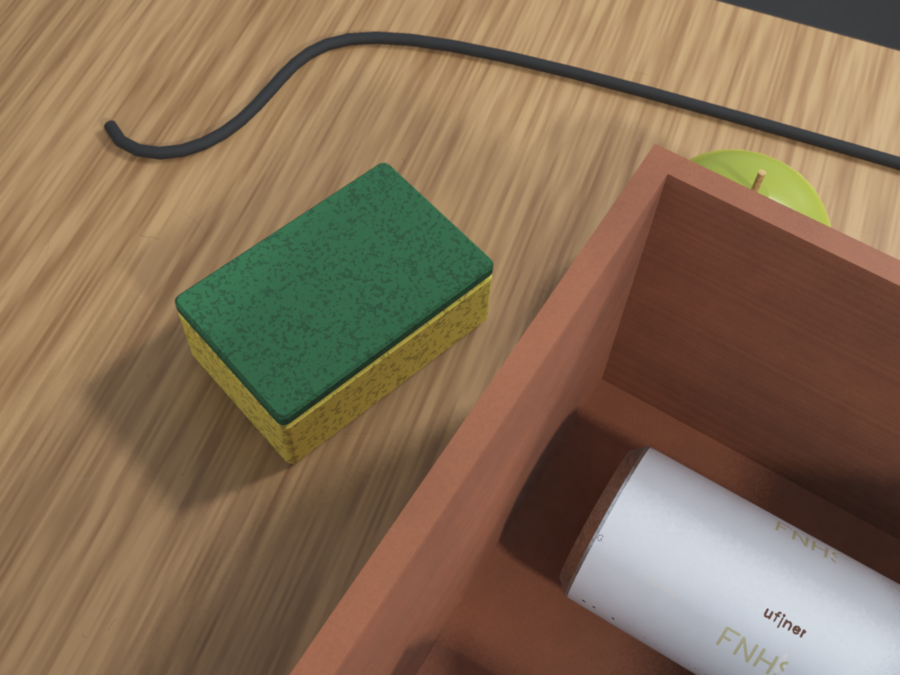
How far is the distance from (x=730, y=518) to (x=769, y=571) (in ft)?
0.060

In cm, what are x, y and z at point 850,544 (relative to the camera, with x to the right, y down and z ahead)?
(13.4, 7.0, 37.0)

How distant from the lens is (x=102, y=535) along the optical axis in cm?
36.6

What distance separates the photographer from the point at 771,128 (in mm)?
462

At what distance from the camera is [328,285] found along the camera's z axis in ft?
1.231

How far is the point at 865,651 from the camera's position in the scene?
300 mm

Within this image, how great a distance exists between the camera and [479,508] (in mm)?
293

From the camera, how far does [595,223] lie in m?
0.438

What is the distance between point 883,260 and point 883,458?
0.273ft

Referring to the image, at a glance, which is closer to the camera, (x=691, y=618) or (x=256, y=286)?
(x=691, y=618)

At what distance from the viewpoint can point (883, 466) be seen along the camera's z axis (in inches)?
13.59

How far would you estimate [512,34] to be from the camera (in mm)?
490

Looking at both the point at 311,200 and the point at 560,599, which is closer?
the point at 560,599

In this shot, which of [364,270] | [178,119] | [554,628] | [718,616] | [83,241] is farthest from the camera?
[178,119]

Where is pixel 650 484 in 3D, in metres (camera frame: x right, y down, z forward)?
(0.059, 0.043, 0.322)

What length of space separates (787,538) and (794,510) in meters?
0.061

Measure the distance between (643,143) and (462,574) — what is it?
216 millimetres

